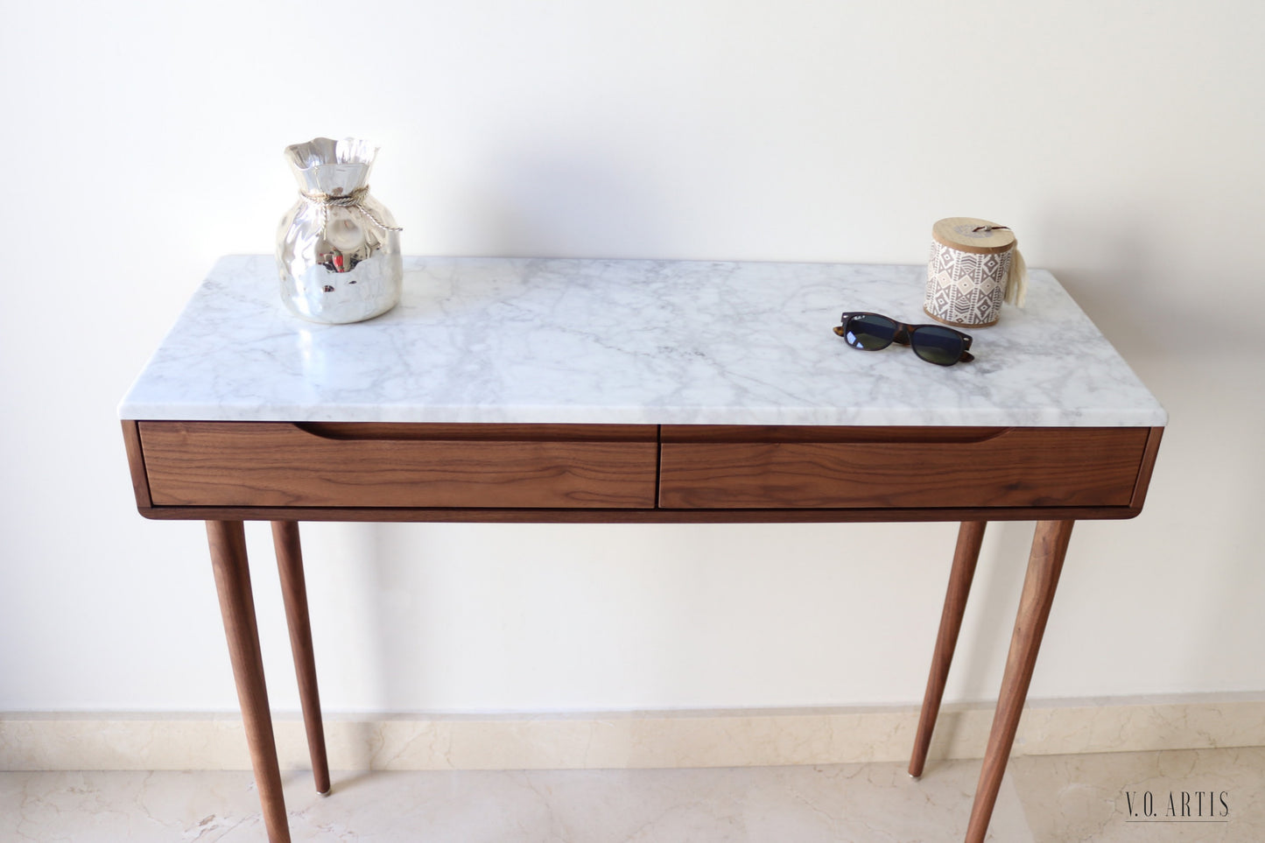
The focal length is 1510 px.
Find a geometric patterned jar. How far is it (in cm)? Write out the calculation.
Pixel: (971, 271)
Edge pixels: (959, 326), (980, 219)
Span in pixels = √((980 − 959)² + (326 − 219)²) = 109 px
True span ≈ 11.5 cm
Distance from the camera = focal length × true span ÷ span in pixels = 1510 × 11.5 ÷ 109 = 159.3 cm
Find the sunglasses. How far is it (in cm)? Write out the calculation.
Pixel: (906, 335)
Edge pixels: (835, 328), (974, 356)
Span in pixels = √((974 − 835)² + (356 − 328)²) = 142 px
True span ≈ 14.4 cm
Distance from the camera = focal length × true span ÷ span in pixels = 1510 × 14.4 ÷ 142 = 153.1 cm
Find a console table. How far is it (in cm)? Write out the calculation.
Pixel: (628, 431)
Edge pixels: (120, 415), (1160, 431)
Span in pixels = √((1160 − 120)² + (431 − 415)²) = 1040 px
True span ≈ 101.8 cm
Distance from the camera = focal length × true span ÷ span in pixels = 1510 × 101.8 ÷ 1040 = 147.8 cm
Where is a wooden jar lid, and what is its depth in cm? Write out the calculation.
Pixel: (972, 237)
Edge pixels: (931, 229), (1014, 242)
Span in pixels = √((1014 − 931)² + (242 − 229)²) = 84 px
True span ≈ 8.7 cm
Distance from the camera = focal length × true span ÷ span in pixels = 1510 × 8.7 ÷ 84 = 156.4 cm
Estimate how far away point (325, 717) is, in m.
2.02
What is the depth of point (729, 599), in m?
1.97
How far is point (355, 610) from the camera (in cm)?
195.0
